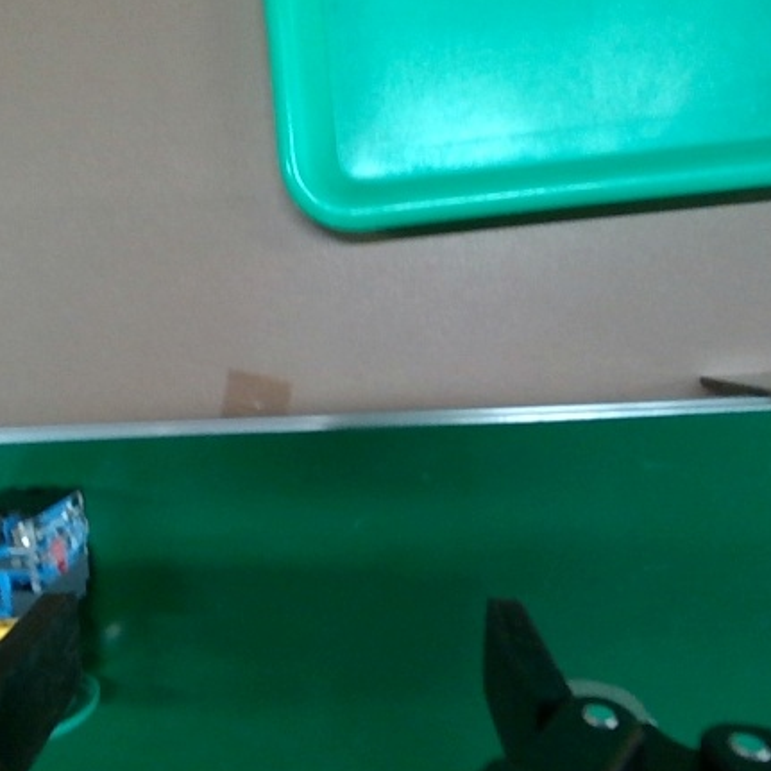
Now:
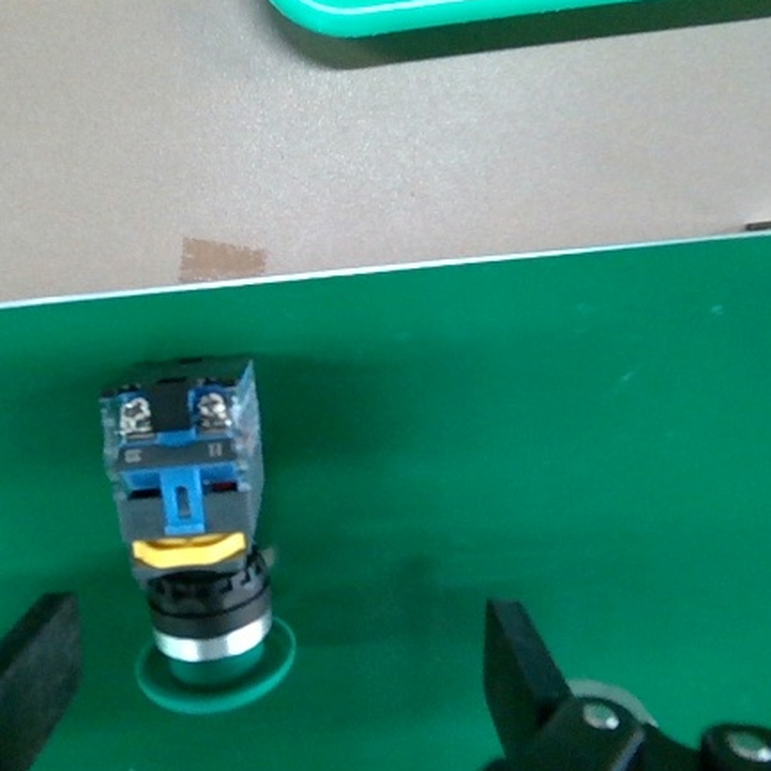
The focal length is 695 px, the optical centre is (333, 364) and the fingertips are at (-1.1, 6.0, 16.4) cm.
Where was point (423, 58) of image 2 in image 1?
[426, 236]
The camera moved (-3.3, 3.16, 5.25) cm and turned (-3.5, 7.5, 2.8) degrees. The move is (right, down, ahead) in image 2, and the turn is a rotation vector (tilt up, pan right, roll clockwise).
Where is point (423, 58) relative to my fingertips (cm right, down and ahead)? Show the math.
Same point in image 1: (426, 236)
Lens distortion: small
Corrected for the turn = (426, 236) rotated by (3.5, -7.5, -2.8) degrees = (328, 191)
Shift in y = 191 - 58 = 133 px
Pixels from centre = 191 - 364 = -173 px
Depth = (focal length · move down - pixels from centre · move ahead) / shift = (695 · 3.16 - (-173) · 5.25) / 133 = (2196.2 - (-908.25)) / 133 = 3104.45 / 133 = 23.3 cm
Right of the camera = (x - centre x) · depth / focal length = (423 - 333) · 23.3 / 695 = 3.0 cm
Down from the camera = (y - centre y) · depth / focal length = (58 - 364) · 23.3 / 695 = -10.3 cm
From the fingertips = (right, down, depth) - fingertips = (3.0, -10.3, 23.3) - (-1.1, 6.0, 16.4) = (4.1, -16.3, 6.9) cm
Would the fingertips close on that exact spot? no
